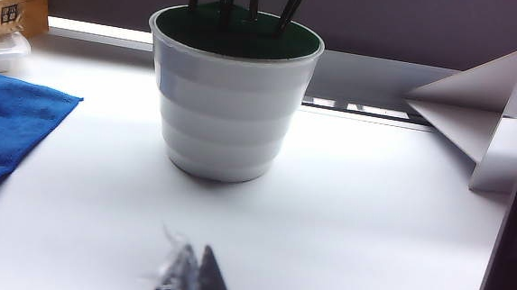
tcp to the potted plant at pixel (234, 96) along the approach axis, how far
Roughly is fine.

Something like 23 centimeters.

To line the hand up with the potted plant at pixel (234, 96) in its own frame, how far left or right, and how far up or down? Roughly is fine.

The gripper should go 1 centimeter to the right and 8 centimeters down.

